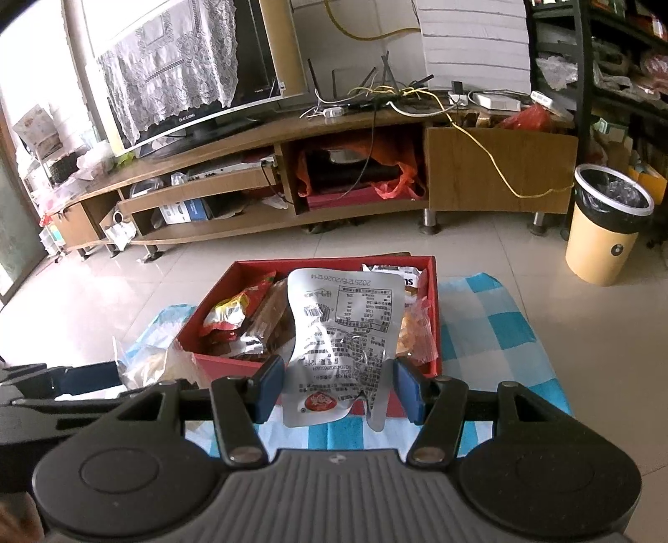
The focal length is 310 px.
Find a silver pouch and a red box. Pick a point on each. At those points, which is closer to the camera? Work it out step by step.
Silver pouch: at (342, 343), depth ≈ 13.8 cm
Red box: at (432, 309), depth ≈ 29.8 cm
Depths: 13.8 < 29.8
Closer to the camera: silver pouch
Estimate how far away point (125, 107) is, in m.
0.85
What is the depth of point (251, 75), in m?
0.78
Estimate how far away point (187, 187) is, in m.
0.85
